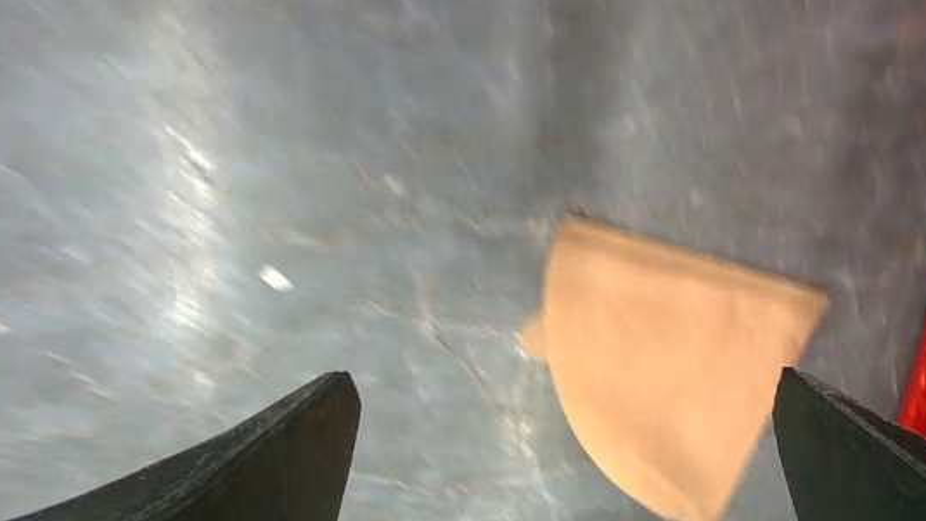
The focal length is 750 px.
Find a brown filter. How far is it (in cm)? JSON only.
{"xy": [667, 334], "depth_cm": 29.8}
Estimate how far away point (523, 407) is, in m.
0.303
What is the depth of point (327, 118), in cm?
25.6
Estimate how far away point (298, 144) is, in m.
0.258
